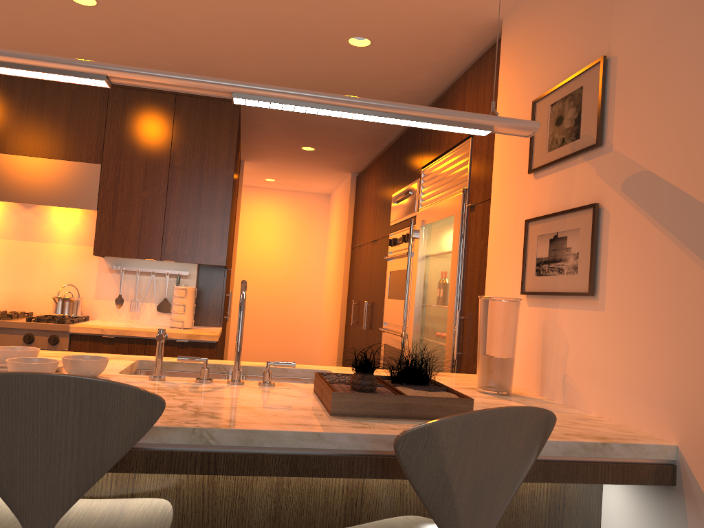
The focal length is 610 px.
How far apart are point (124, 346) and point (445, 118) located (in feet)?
8.75

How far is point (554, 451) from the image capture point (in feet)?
4.84

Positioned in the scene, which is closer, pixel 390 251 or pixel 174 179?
pixel 174 179

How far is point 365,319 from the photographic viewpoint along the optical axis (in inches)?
214

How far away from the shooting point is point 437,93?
3.98m

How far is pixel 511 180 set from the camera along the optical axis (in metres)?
2.65

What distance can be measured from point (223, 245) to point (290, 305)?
3950mm

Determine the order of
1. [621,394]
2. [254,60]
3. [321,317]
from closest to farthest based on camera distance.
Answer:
[621,394] < [254,60] < [321,317]

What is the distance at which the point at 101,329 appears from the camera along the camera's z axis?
376 centimetres

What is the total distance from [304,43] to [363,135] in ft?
6.00

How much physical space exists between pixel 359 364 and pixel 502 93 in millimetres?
1711

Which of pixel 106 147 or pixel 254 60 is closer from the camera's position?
pixel 254 60

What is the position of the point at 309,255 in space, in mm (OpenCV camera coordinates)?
(-581, -116, 8237)

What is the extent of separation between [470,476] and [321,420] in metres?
0.50

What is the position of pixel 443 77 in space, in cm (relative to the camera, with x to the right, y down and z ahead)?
(56, -113, 369)

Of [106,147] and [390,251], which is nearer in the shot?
[106,147]

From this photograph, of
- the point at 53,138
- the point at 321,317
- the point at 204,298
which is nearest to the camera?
the point at 53,138

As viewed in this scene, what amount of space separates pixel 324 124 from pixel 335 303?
2.67 metres

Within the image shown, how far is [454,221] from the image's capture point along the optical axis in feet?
11.0

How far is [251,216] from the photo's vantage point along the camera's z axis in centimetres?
812

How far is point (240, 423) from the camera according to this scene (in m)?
1.41

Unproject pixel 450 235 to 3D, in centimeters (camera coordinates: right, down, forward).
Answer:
(56, -16, 349)

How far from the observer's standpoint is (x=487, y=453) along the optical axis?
1101mm
